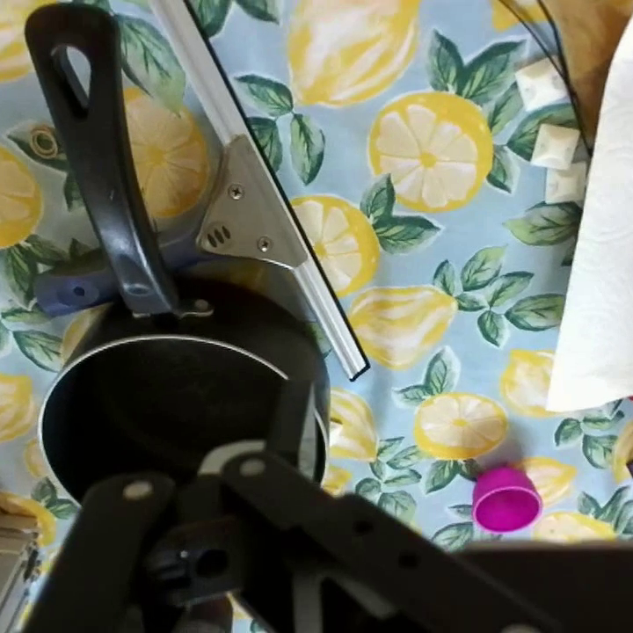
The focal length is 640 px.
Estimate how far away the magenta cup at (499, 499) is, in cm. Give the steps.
Physical size ≈ 5.6 cm
Edge pixels: (473, 499), (541, 499)
Size in pixels = 541 − 473 = 68 px
Distance from the camera = focal length × physical size ÷ size in pixels = 640 × 5.6 ÷ 68 = 52.7 cm
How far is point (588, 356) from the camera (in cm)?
46.0
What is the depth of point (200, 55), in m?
0.363
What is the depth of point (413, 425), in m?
0.522
